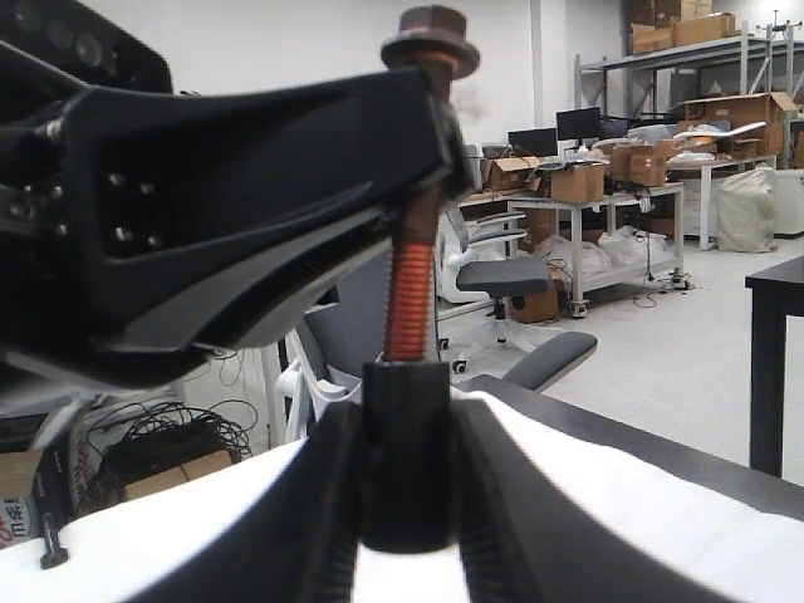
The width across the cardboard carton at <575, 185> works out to 26.9cm.
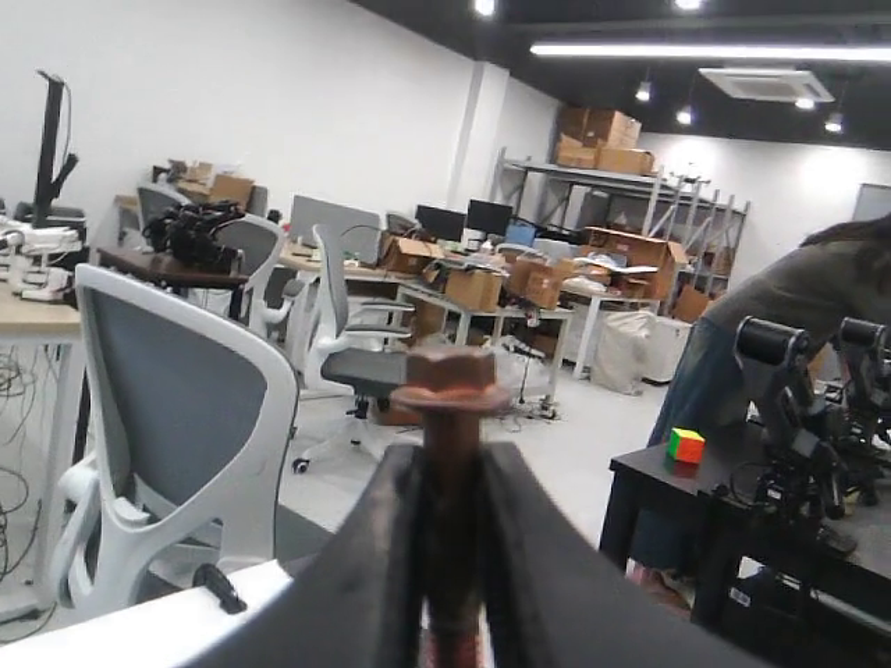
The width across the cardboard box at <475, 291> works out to 28.0cm.
